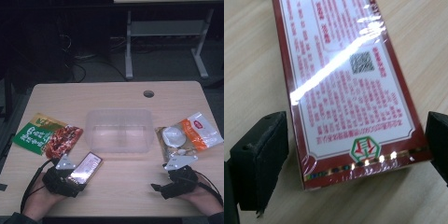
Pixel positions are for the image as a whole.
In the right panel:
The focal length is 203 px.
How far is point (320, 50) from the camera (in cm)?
10.6
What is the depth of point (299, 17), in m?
0.111
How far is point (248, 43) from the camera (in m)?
0.133
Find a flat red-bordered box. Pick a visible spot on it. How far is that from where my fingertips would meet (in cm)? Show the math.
Where the fingertips would meet: at (356, 125), depth ≈ 11.4 cm
Flat red-bordered box: at (346, 88), depth ≈ 10.0 cm
Ahead = object depth - fingertip depth = 10.0 - 11.4 = -1.4 cm
Right of the fingertips ≈ -0.6 cm
Down from the fingertips ≈ -1.9 cm
Distance = sqrt(ahead^2 + right^2 + down^2) = sqrt((-1.4)^2 + (-0.6)^2 + (-1.9)^2) = 2.4 cm
